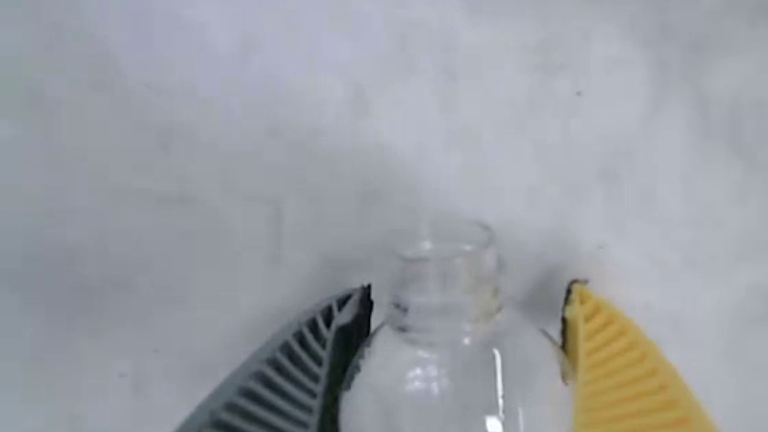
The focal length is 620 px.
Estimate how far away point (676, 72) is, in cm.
12.7
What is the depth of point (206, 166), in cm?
13.6
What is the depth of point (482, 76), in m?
0.129
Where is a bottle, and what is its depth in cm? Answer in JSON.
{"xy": [456, 399], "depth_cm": 10.5}
